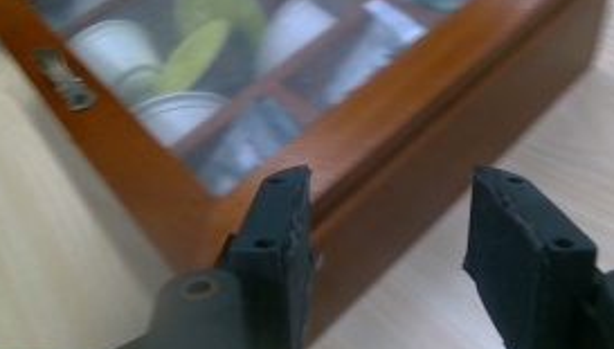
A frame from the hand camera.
Question: How far is the small metal clasp at (66, 77) from me, looking through this camera? In inches, please. Number only.
Answer: 8.3

Question: Range to the point at (174, 179)? In inches, please. Number only.
Answer: 6.3

Question: For the log: distance between the small metal clasp at (66, 77) and the point at (399, 316)? In inches, please. Number only.
Answer: 6.5

Question: What depth would a depth sensor at the camera report for the point at (399, 316)? In inches, please. Number only.
Answer: 6.8

